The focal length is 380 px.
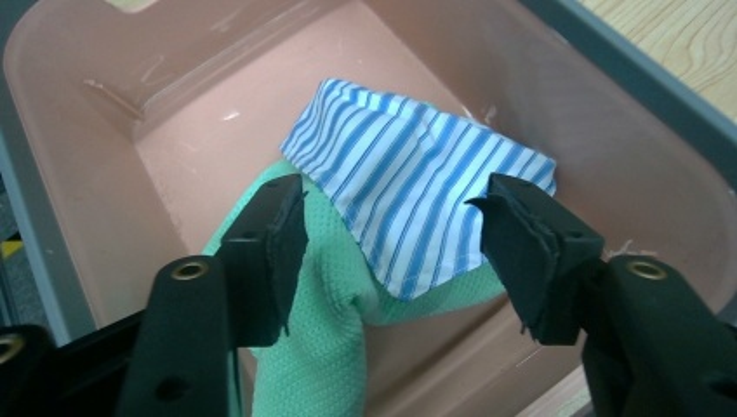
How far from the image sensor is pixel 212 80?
0.24 m

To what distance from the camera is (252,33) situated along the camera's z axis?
0.25 m

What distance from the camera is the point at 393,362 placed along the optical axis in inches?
6.95

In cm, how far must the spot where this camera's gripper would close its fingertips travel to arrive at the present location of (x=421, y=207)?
4.1

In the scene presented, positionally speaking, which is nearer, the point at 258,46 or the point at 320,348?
the point at 320,348

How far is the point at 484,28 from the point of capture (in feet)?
0.53

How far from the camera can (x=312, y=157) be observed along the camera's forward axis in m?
0.16

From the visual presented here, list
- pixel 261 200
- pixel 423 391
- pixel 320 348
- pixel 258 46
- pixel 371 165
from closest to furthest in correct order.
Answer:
pixel 261 200 < pixel 320 348 < pixel 371 165 < pixel 423 391 < pixel 258 46

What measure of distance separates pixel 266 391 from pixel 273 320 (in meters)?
0.06

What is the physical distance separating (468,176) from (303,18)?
0.540 feet

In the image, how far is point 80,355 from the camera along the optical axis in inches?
2.61

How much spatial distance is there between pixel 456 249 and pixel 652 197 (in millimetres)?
72

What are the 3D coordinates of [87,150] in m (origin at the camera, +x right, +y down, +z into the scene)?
(-0.138, -0.029, 0.184)

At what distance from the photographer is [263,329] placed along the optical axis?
8.1 centimetres

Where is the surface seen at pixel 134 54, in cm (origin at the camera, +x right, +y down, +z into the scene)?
(-13.7, -9.0, 21.9)

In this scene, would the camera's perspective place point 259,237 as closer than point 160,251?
Yes

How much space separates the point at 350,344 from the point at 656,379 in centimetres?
8.7

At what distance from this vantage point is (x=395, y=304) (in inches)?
5.20

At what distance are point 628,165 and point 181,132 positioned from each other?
23.5 centimetres

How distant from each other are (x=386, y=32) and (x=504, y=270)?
0.19 meters

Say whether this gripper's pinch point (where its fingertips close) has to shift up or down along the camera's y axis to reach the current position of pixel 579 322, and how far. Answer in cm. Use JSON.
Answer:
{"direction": "down", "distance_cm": 2.1}

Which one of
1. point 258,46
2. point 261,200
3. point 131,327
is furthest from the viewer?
point 258,46

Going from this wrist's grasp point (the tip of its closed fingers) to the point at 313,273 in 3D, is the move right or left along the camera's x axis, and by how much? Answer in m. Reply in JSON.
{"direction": "left", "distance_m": 0.028}

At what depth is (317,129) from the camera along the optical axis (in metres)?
0.17

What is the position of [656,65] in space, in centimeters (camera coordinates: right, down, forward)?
(8.6, -4.3, 11.2)

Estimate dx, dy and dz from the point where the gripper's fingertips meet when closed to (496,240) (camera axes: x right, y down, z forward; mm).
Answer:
(23, 6, -13)

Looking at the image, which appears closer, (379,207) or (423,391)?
(379,207)
